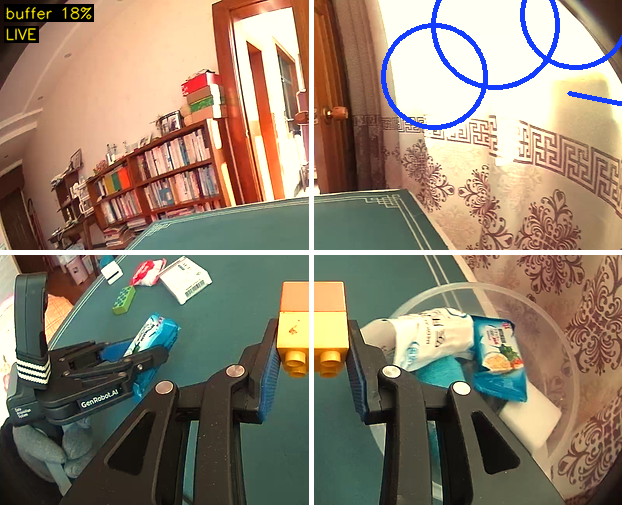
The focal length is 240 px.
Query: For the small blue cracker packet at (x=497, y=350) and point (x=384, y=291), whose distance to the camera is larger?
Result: point (x=384, y=291)
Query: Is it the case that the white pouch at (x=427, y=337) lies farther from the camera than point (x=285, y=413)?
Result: no
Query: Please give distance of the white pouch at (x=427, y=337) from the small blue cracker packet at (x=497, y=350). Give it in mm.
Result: 90 mm
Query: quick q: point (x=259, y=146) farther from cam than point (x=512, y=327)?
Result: yes
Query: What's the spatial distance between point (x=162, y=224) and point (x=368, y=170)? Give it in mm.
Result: 850 mm
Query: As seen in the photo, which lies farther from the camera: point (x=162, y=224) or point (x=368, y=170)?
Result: point (x=368, y=170)
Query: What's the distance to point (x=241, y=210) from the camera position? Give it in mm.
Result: 591 mm
